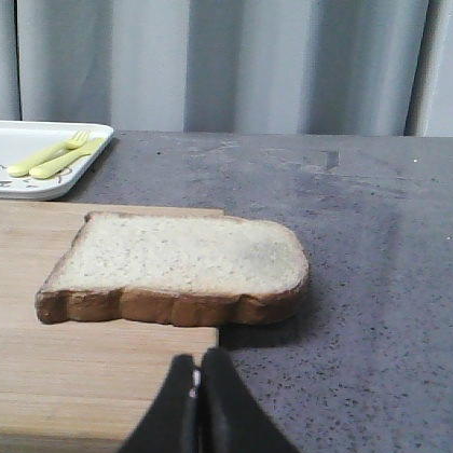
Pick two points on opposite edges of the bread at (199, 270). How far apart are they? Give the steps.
True size ≈ 13.6 cm
Edges: (54, 267), (307, 273)
Size in the image = √((307 − 54)² + (273 − 267)²) = 253 px
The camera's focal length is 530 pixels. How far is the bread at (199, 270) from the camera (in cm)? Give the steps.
Depth = focal length × true size / size in the image = 530 × 13.6 / 253 = 28.5 cm
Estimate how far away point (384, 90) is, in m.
0.71
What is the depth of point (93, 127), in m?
0.68
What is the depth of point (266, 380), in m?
0.25
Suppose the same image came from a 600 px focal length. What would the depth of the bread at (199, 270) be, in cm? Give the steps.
Depth = focal length × true size / size in the image = 600 × 13.6 / 253 = 32.3 cm
